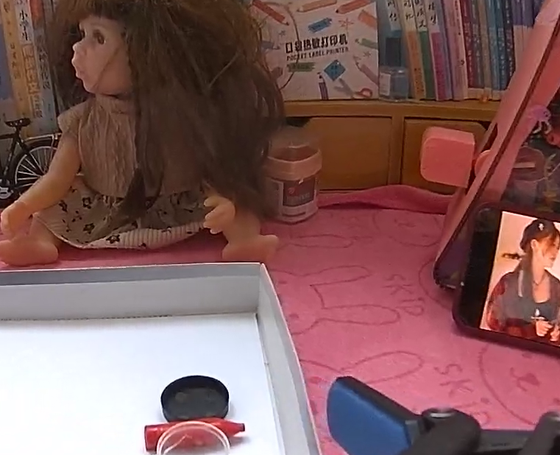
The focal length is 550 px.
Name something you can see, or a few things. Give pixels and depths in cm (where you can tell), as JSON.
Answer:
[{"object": "black cap", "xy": [196, 397], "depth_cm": 26.3}, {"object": "clear round lid", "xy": [193, 451]}]

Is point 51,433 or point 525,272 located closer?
point 51,433

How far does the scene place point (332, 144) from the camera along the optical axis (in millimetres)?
502

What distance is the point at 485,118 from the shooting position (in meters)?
0.514

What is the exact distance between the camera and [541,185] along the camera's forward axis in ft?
1.079

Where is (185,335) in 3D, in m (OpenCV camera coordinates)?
(-0.054, 0.063, 0.313)

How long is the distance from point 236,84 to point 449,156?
0.157 meters

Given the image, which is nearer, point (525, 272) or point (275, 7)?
point (525, 272)

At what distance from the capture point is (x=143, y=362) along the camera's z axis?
28.9 centimetres

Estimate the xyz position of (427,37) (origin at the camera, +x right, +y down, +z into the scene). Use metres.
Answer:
(0.149, -0.181, 0.496)

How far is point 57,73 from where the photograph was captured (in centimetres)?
42.9

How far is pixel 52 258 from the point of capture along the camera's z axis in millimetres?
392

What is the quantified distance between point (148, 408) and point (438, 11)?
1.446 ft

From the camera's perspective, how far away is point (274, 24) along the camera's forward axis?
465mm

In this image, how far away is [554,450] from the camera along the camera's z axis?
0.262 ft

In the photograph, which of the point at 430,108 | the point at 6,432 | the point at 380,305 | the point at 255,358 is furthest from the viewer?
the point at 430,108

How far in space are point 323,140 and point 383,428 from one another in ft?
1.349

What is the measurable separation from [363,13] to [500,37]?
6.57 inches
